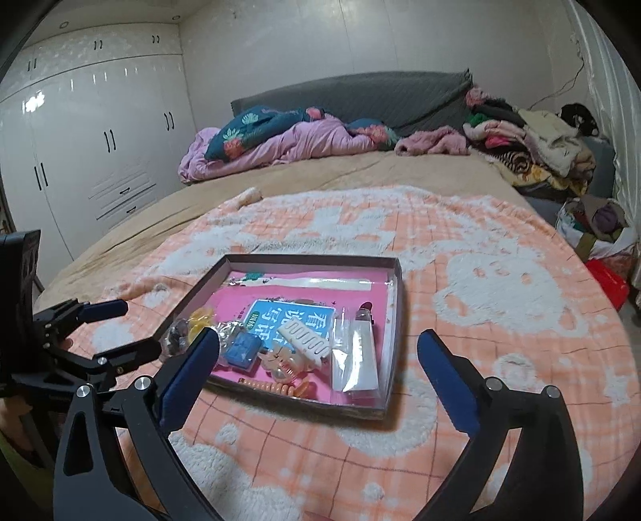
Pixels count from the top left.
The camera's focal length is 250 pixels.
Question: From the camera, how far is the soft blanket at (500, 288), in m?
Answer: 0.292 m.

Question: If I'm looking through this camera, how far away is the spot at (364, 240), in m?
Answer: 0.475 m.

Question: Please report the distance between the lens and the spot at (393, 93). Give it in m.
Answer: 1.500 m.

Question: camera to the spot at (377, 100) distance pls
Give it in m.
Answer: 1.565 m.

Question: What's the camera depth reading for the spot at (309, 234), in m?
Answer: 0.526 m.

